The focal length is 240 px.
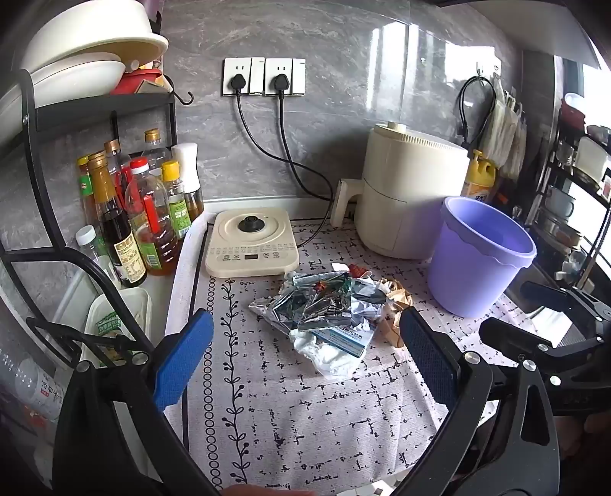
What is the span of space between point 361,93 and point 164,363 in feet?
1.96

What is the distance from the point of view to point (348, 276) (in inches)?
11.67

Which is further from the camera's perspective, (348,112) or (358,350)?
(348,112)

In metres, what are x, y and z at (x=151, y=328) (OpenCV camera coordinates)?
(-0.238, 0.130, 0.292)

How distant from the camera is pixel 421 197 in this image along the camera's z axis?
15.23 inches

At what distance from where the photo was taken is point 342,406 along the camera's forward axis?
0.23 m

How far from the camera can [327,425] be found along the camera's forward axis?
21.1 cm

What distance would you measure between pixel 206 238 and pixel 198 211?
0.206 ft

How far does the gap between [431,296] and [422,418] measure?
237 millimetres

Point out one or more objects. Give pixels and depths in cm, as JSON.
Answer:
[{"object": "patterned mat", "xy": [305, 419], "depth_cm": 21.7}, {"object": "lilac plastic bucket", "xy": [477, 260], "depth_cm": 27.3}, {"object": "flattened blue-and-white carton", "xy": [339, 337], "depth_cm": 27.9}]

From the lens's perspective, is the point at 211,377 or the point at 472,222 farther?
the point at 472,222

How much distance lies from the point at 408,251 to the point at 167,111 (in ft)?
1.98

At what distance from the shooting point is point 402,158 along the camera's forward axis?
1.186 ft

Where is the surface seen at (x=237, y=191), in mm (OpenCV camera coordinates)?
(-165, -131, 552)

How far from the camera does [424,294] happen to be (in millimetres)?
396

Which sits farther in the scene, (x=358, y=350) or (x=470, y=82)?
(x=470, y=82)

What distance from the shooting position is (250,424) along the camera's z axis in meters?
0.21

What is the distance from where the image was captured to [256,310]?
13.44 inches
